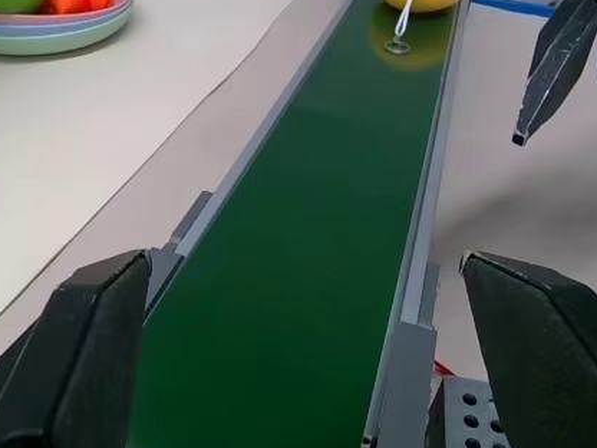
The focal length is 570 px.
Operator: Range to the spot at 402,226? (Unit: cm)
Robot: 24.3 cm
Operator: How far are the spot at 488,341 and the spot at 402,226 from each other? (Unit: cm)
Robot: 14.7 cm
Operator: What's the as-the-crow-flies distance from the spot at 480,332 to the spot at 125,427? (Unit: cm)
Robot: 6.1 cm
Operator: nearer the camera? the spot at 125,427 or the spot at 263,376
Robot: the spot at 125,427
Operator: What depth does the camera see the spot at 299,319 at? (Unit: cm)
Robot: 19.8 cm
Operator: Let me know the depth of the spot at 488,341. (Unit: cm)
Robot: 9.8 cm
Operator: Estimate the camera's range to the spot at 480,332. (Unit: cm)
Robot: 10.1 cm
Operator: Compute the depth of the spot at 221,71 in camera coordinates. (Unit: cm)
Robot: 48.7 cm
